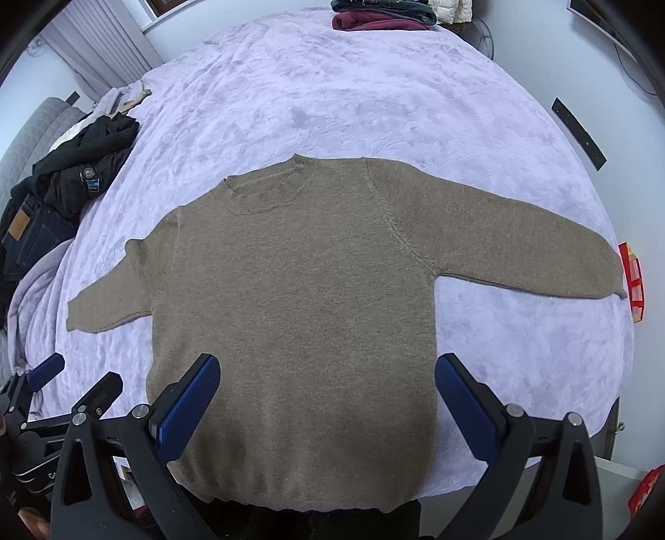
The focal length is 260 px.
Measured from the camera, point (235, 386) is 28.1cm away.
The distance between the camera and point (237, 95) comes out to 46.9cm.
Measured from the camera, point (153, 158) sits behind point (338, 167) by 12.1cm.
The distance of point (338, 167) from point (235, 386) is about 32.7cm.
The vector from point (153, 158) to point (237, 95) has a length of 25.6cm.
The z-distance from the camera to point (141, 413) is 6.3cm.
Measured in 3D, the distance from point (422, 356) to point (486, 212) is 20.6cm.
